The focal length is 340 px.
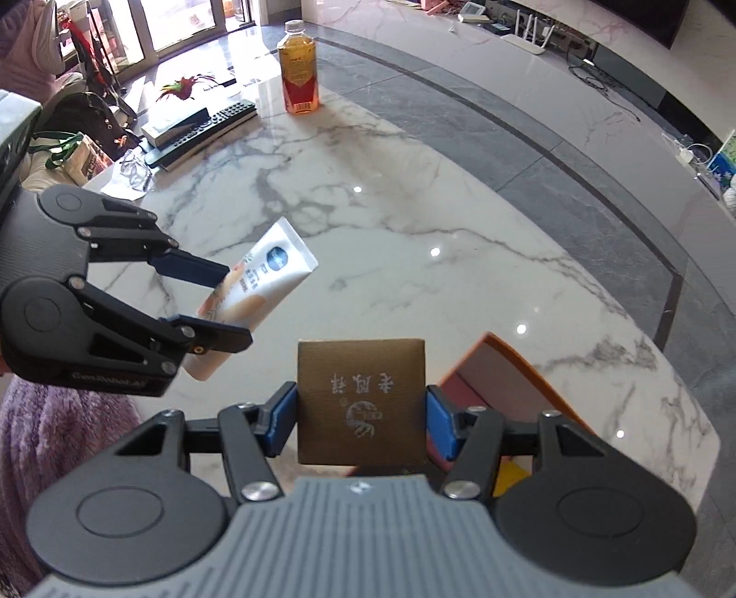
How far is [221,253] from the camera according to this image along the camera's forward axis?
16.25 inches

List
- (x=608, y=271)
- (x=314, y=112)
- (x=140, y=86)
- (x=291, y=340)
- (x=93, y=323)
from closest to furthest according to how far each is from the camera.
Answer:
(x=93, y=323) < (x=291, y=340) < (x=314, y=112) < (x=608, y=271) < (x=140, y=86)

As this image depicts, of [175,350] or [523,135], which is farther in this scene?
[523,135]

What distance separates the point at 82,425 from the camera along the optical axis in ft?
0.729

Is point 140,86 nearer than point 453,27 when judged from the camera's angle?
No

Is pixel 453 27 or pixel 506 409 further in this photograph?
pixel 453 27

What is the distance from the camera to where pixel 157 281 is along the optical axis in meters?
0.393

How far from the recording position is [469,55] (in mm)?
1292

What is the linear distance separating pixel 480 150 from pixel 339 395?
127.3 centimetres

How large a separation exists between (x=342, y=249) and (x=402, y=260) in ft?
0.243

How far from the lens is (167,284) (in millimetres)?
391

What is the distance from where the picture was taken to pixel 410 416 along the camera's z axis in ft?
0.406

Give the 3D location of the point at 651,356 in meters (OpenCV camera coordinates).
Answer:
(0.419, 0.067, 0.364)

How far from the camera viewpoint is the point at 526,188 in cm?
106.0

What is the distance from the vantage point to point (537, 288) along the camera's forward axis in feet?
1.327

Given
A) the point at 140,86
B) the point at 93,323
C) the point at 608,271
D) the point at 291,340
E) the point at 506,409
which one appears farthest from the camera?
the point at 140,86

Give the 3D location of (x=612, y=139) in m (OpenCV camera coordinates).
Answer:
(1.058, -0.722, 1.034)

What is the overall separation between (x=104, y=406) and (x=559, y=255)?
23.02 inches

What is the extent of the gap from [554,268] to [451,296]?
0.165 meters

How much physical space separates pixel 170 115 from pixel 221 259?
364 millimetres

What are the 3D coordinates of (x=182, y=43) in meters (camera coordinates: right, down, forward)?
(-1.281, -1.903, 1.648)

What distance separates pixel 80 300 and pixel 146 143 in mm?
582

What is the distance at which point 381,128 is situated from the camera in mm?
536
